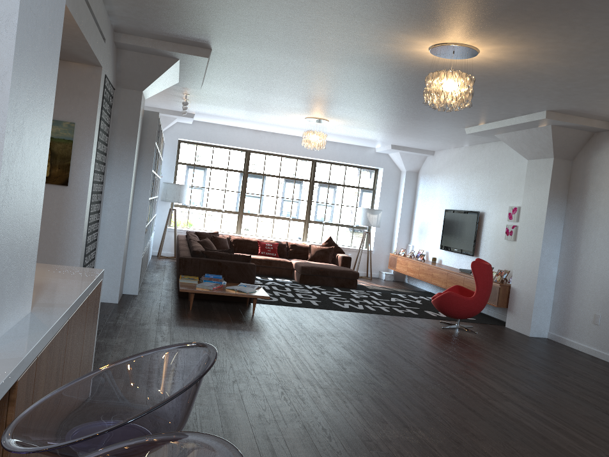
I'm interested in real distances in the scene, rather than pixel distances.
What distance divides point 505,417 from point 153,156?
5.20m

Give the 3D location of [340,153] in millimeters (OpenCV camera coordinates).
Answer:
(818, -1711, 12956)

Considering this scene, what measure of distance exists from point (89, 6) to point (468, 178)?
806cm

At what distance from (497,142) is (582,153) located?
2.22 m

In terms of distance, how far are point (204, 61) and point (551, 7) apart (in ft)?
12.3

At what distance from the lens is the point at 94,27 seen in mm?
4700

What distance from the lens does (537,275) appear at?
8.03 metres

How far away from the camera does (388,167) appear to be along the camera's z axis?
1324 cm

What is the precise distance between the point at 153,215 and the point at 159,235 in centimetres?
245

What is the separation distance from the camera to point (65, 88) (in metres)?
5.31

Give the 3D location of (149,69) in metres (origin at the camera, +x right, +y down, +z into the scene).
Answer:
(-1.78, -1.82, 6.46)

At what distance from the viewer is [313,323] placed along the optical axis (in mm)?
7082

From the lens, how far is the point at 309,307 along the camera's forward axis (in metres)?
8.16

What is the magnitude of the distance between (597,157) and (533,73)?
2.69 metres

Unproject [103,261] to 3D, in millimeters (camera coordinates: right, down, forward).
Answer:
(-2386, 393, 6702)

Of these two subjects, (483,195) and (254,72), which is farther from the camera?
(483,195)

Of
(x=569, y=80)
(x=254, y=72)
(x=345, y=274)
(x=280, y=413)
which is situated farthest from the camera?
(x=345, y=274)

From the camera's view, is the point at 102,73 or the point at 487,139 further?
the point at 487,139

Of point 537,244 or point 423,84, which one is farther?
point 537,244

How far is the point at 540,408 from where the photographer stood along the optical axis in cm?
473

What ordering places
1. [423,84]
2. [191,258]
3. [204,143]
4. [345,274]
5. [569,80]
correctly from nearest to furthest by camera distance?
[569,80] < [423,84] < [191,258] < [345,274] < [204,143]

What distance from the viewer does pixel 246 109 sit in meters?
9.87

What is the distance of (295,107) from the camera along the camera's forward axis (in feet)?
29.8
